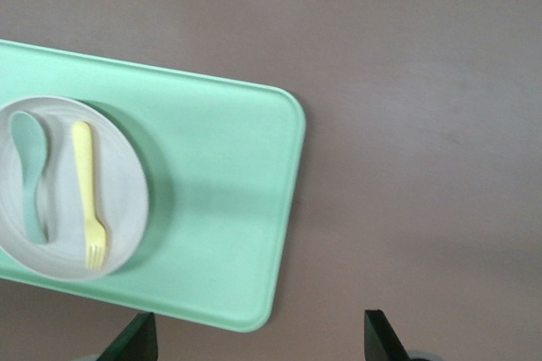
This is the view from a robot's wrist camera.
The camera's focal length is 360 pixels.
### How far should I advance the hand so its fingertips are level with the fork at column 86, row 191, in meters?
The fork at column 86, row 191 is 0.220 m ahead.

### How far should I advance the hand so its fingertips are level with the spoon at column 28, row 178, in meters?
The spoon at column 28, row 178 is 0.212 m ahead.

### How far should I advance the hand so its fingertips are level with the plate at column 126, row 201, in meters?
The plate at column 126, row 201 is 0.221 m ahead.

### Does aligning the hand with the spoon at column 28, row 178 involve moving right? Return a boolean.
False

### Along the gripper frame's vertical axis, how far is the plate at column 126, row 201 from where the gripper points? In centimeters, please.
The gripper should go 2.1 cm up.

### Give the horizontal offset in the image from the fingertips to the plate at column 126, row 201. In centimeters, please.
15.6 cm left, roughly.

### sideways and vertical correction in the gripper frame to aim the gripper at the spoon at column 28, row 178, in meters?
Go 0.254 m left and 0.046 m up.

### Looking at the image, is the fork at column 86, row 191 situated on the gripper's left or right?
The answer is left.

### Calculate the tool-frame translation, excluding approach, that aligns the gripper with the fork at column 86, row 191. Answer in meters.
Shift 0.198 m left and 0.031 m up.

